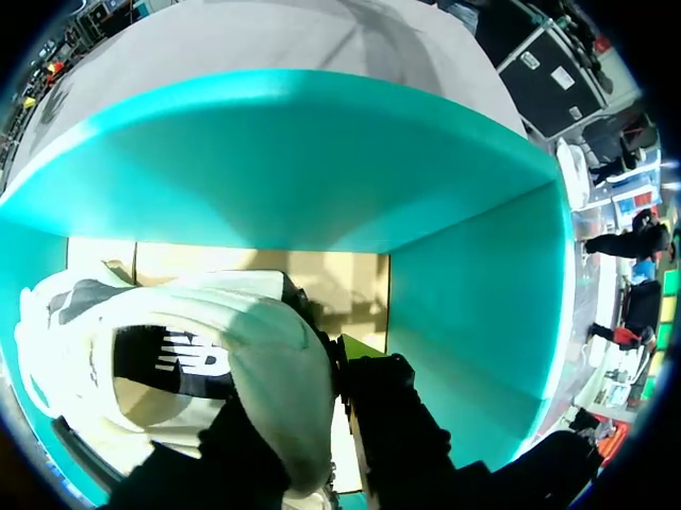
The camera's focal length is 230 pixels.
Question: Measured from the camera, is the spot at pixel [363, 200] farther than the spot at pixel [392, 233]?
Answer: no

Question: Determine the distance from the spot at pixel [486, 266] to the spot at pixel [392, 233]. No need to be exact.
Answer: Approximately 0.05 meters.

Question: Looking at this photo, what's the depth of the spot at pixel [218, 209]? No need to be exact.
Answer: About 0.07 meters.

